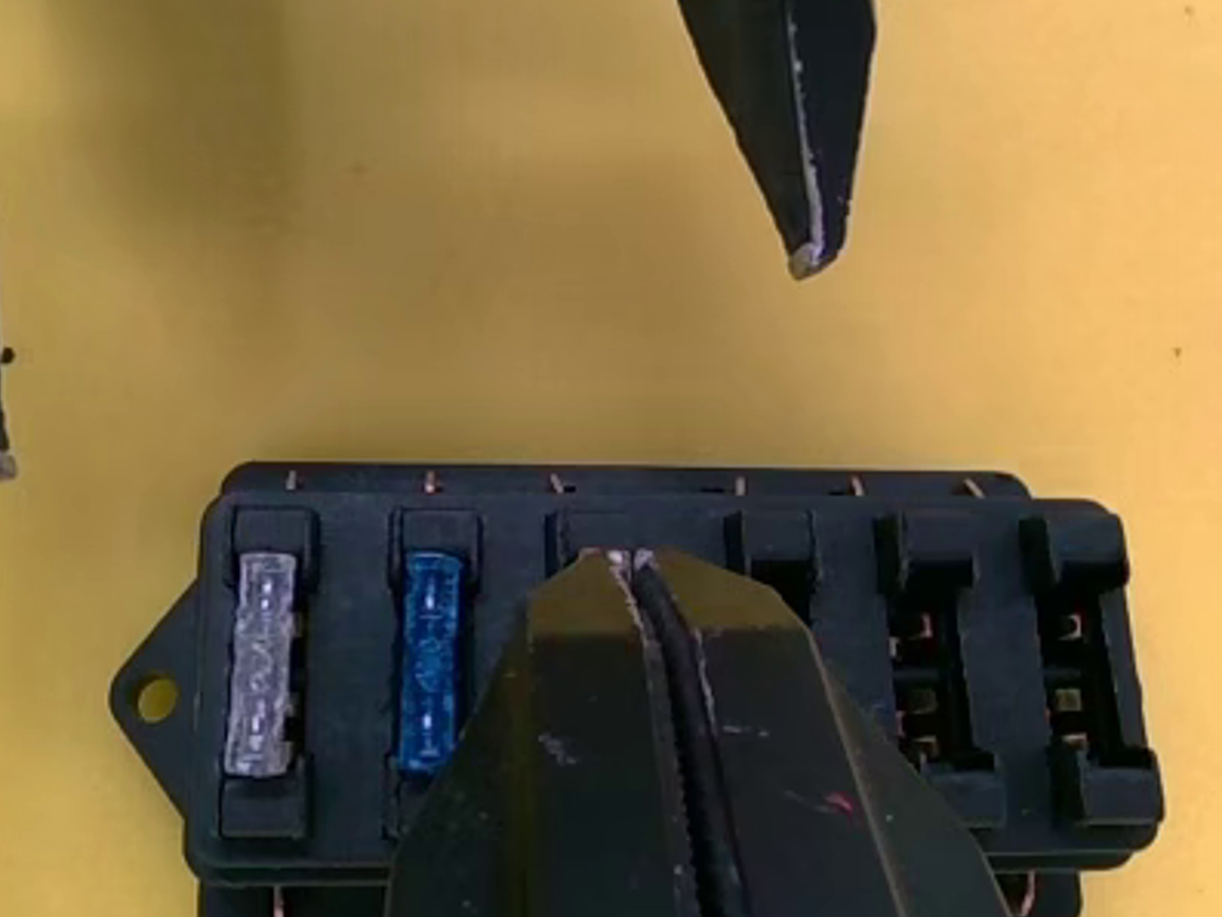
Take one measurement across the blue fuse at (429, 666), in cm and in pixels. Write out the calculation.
Physical size: about 2.0 cm
Edge pixels: (426, 774), (434, 553)
Apparent size = sqrt((434 - 426)^2 + (774 - 553)^2) = 221 px
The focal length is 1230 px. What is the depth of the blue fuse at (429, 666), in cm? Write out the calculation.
Depth = focal length * physical size / apparent size = 1230 * 2.0 / 221 = 11.1 cm
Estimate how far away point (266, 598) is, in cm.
11.1
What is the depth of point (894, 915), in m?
0.061
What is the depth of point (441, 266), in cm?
14.7
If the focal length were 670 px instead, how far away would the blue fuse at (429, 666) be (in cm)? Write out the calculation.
Depth = focal length * physical size / apparent size = 670 * 2.0 / 221 = 6.1 cm
